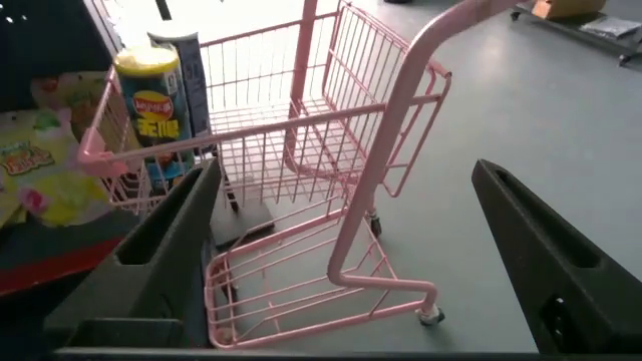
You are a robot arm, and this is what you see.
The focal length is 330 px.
### How long would a straight line from the spot at pixel (507,51) to the spot at pixel (592,164) be? (in meters) Answer in JSON.
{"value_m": 1.12}

### How far away does the spot at pixel (597,25) sit from the point where this was shot? (in meters) Answer in JSON.
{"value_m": 2.28}

### In three-dimensional space, how far apart are the spot at pixel (338,334) and the spot at pixel (82,91)? (in meters) Answer in JSON.
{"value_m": 0.85}

### Which of the spot at pixel (592,164) and the spot at pixel (507,51) is the camera farther from? Answer in JSON.
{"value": "spot at pixel (507,51)"}

### Work out whether the spot at pixel (82,91) or the spot at pixel (338,334) is the more distant one. Answer in JSON.
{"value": "spot at pixel (338,334)"}

